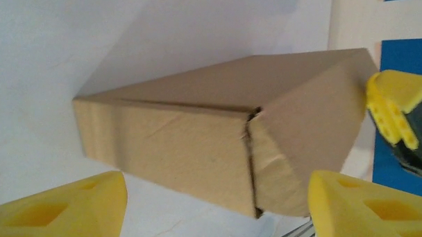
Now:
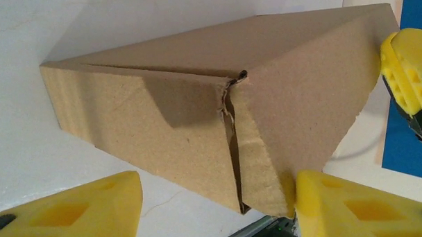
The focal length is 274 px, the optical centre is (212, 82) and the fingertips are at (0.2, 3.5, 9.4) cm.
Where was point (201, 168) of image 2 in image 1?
[223, 183]
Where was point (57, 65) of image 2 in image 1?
[91, 99]
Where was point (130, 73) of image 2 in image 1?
[164, 108]
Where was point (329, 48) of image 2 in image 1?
[322, 85]
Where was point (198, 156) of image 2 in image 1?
[222, 174]
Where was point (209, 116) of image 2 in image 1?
[233, 141]
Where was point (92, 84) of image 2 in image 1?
[128, 116]
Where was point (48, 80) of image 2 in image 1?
[81, 112]
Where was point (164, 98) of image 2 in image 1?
[194, 127]
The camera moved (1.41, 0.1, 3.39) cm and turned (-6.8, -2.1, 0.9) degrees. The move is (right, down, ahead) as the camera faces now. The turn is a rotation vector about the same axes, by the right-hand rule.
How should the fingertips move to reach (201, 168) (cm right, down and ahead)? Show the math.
Same point in image 1: (223, 183)
Lens distortion: small
Without the rotation = (223, 183) rotated by (6.8, 2.1, -0.9) degrees = (234, 147)
Shift in x = 234 - 201 = 33 px
Pixels from centre = 234 - 212 = 22 px
Depth = (focal length * move right - pixels from centre * move ahead) / shift = (274 * 1.41 - 22 * 3.39) / 33 = (386.34 - 74.58) / 33 = 311.76 / 33 = 9.4 cm
Right of the camera = (x - centre x) * depth / focal length = (201 - 212) * 9.4 / 274 = -0.4 cm
Down from the camera = (y - centre y) * depth / focal length = (168 - 82) * 9.4 / 274 = 3.0 cm
From the fingertips = (right, down, depth) - fingertips = (-0.4, 3.0, 9.4) - (0.2, 3.5, 9.4) = (-0.6, -0.5, 0.0) cm
If I closed now, would that point be between the fingertips? yes
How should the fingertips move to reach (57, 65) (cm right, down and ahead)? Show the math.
Same point in image 1: (91, 99)
Lens distortion: small
Without the rotation = (91, 99) rotated by (6.8, 2.1, -0.9) degrees = (103, 68)
Shift in x = 103 - 57 = 46 px
Pixels from centre = 103 - 212 = -109 px
Depth = (focal length * move right - pixels from centre * move ahead) / shift = (274 * 1.41 - (-109) * 3.39) / 46 = (386.34 - (-369.51)) / 46 = 755.85 / 46 = 16.4 cm
Right of the camera = (x - centre x) * depth / focal length = (57 - 212) * 16.4 / 274 = -9.3 cm
Down from the camera = (y - centre y) * depth / focal length = (65 - 82) * 16.4 / 274 = -1.0 cm
From the fingertips = (right, down, depth) - fingertips = (-9.3, -1.0, 16.4) - (0.2, 3.5, 9.4) = (-9.5, -4.5, 7.0) cm
If I closed now, would that point be between the fingertips? no
